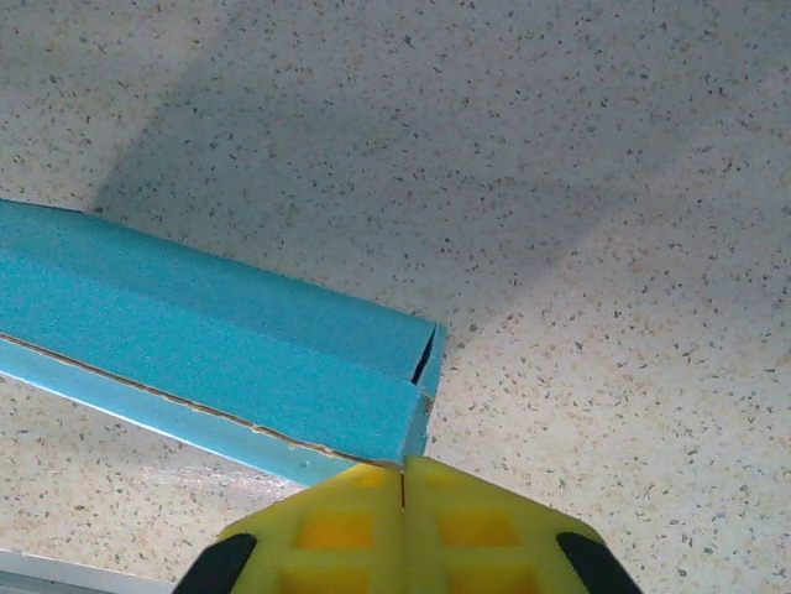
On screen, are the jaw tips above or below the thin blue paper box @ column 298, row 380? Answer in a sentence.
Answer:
In the shot, the jaw tips are below the thin blue paper box @ column 298, row 380.
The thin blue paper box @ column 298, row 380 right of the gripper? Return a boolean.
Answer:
false
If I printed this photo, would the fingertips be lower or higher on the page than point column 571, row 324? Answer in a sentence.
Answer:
The fingertips are lower in the photo.
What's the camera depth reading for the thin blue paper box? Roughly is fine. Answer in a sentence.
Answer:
Measured from the camera, the thin blue paper box is 4 inches away.
